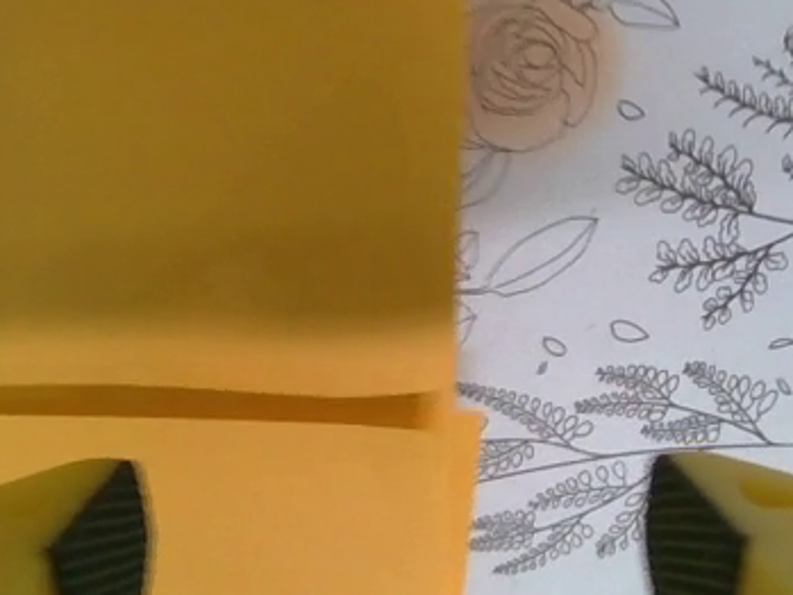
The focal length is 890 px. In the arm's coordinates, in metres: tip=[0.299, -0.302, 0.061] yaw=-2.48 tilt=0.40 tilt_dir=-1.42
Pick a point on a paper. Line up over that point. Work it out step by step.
Paper: pixel (121, 80)
Spot straight below the gripper: (343, 382)
Offset right in the picture ≈ -0.030 m
Offset up in the picture ≈ 0.045 m
Picture right, in the arm's axes = (cos(yaw), sin(yaw)) = (cos(-2.48), sin(-2.48)) = (-0.789, -0.614)
Picture up, in the arm's axes = (-sin(yaw), cos(yaw)) = (0.614, -0.789)
Move = offset right × picture right + offset up × picture up = -0.030 × (-0.789, -0.614) + 0.045 × (0.614, -0.789) = (0.051, -0.017) m
Target = tip + move = (0.299, -0.302) + (0.051, -0.017) = (0.350, -0.319) m
Length of the move = √(0.051² + (-0.017)²) = 0.054 m
Lined up to begin with (within 0.02 m)? 0.054 ≥ 0.02, so no
